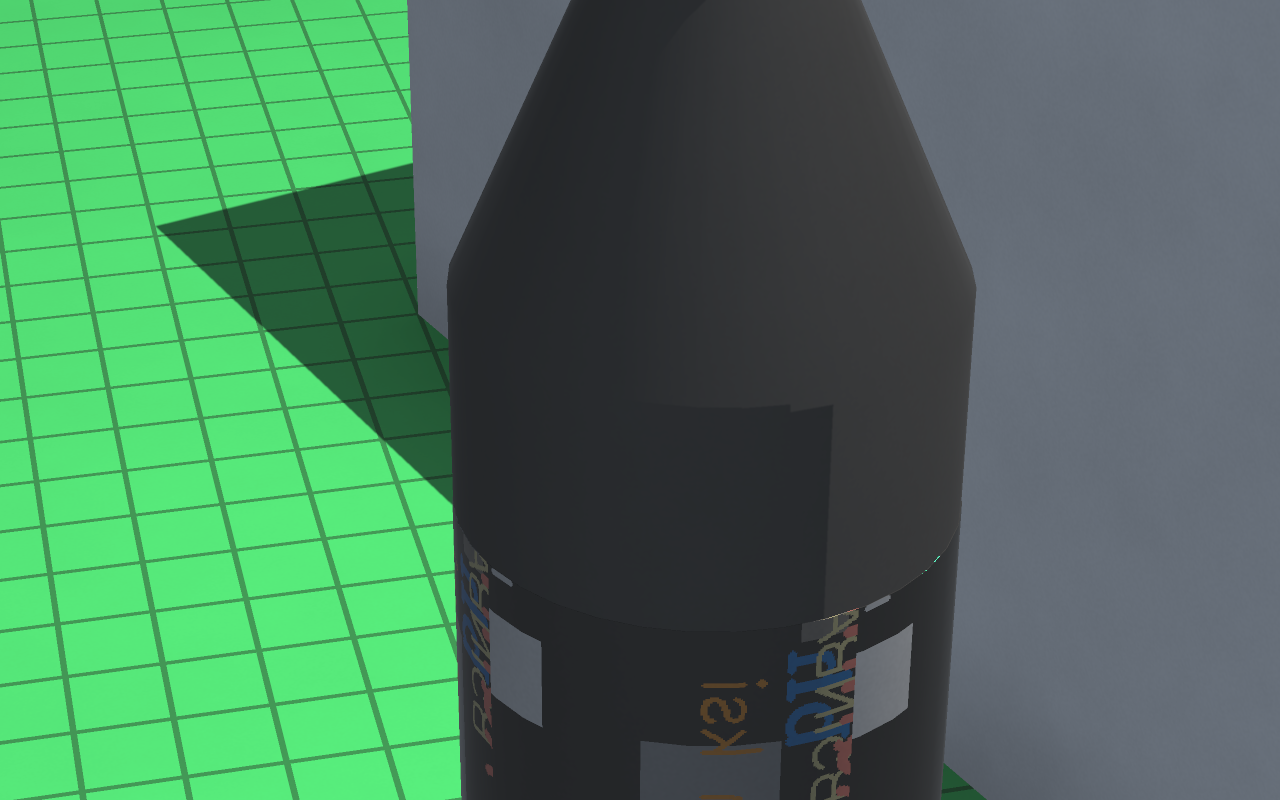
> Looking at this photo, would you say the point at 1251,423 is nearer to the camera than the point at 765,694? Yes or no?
No.
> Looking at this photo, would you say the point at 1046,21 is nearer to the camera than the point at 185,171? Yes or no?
Yes.
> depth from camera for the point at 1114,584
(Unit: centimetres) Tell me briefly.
Roughly 56.1cm.
